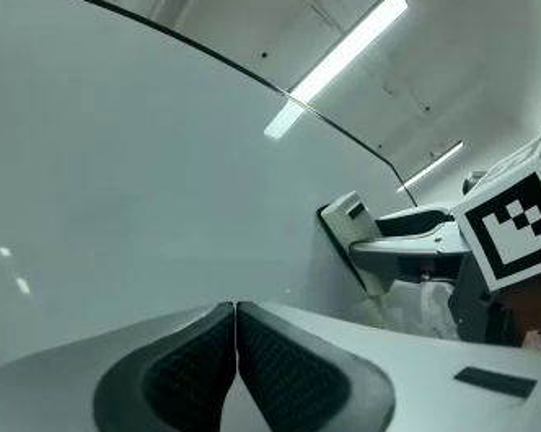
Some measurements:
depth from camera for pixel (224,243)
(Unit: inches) Roughly 7 in
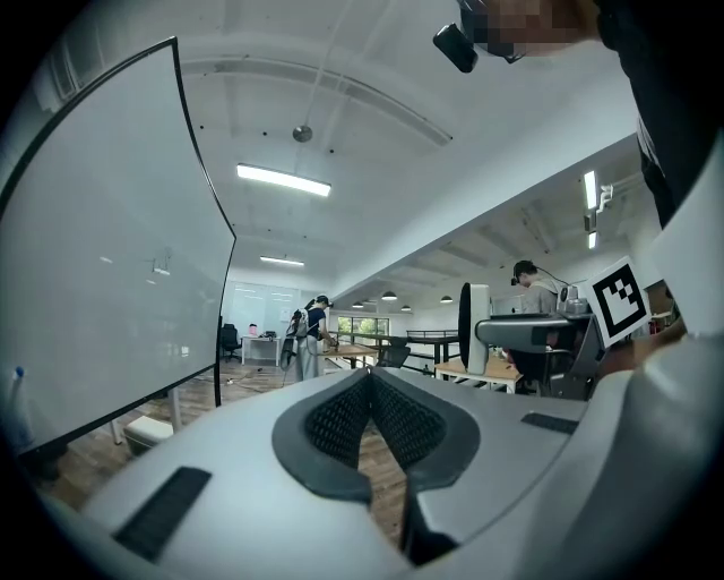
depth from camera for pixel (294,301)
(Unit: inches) Roughly 216 in
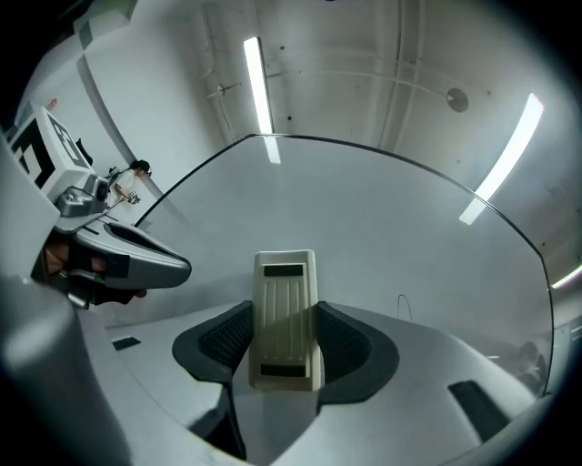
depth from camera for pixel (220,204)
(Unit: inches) Roughly 9 in
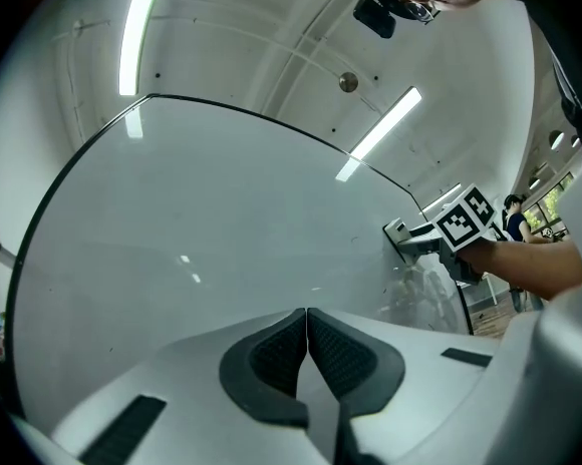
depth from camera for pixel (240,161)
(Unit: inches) Roughly 9 in
